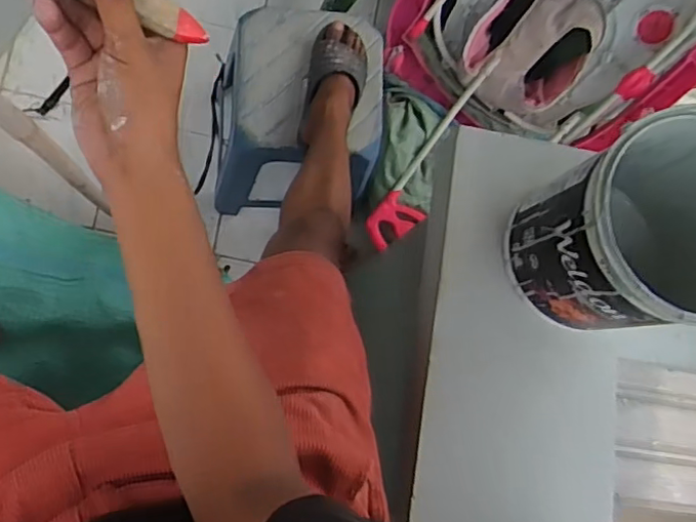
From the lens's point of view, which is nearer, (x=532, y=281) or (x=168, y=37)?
(x=168, y=37)

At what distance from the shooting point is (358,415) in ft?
1.891

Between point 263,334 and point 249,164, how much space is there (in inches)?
28.27

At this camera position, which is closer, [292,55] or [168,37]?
[168,37]

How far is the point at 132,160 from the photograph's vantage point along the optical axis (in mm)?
361

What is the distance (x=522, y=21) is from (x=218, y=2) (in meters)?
0.768

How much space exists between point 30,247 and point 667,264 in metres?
1.031

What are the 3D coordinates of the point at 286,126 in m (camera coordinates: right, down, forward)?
(-0.117, -0.250, 1.148)

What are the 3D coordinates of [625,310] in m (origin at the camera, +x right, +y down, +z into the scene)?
(0.239, 0.043, 0.559)

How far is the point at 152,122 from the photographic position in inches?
14.19

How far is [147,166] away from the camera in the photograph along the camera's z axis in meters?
0.364

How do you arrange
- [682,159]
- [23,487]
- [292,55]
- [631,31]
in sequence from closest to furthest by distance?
[23,487], [682,159], [292,55], [631,31]

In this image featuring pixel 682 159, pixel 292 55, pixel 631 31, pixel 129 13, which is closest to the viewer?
pixel 129 13

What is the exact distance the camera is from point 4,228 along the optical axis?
1110 millimetres

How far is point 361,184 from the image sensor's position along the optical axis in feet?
4.379

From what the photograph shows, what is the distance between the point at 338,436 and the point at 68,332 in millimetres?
738

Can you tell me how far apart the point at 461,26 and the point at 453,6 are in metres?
0.047

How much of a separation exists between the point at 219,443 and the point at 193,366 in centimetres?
5.3

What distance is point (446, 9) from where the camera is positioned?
4.584 ft

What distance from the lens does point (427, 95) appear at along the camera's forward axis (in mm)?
1406

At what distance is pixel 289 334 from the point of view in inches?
23.85

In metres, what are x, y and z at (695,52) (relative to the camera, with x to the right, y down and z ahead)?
(0.668, -0.402, 1.270)
